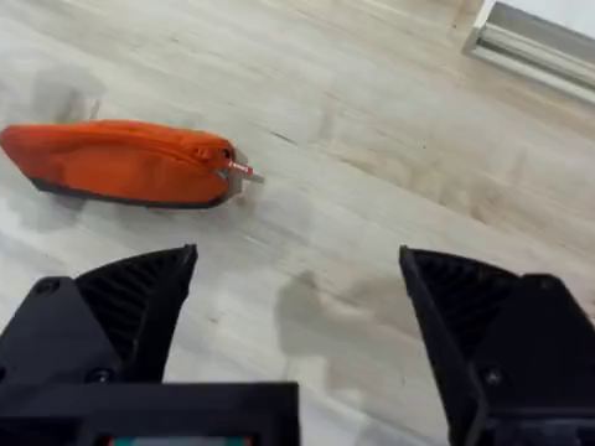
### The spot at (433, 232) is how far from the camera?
474 mm

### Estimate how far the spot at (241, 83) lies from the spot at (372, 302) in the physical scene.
283 mm

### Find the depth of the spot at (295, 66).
511 mm

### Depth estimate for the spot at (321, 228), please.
484 mm

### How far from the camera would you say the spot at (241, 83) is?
513 mm

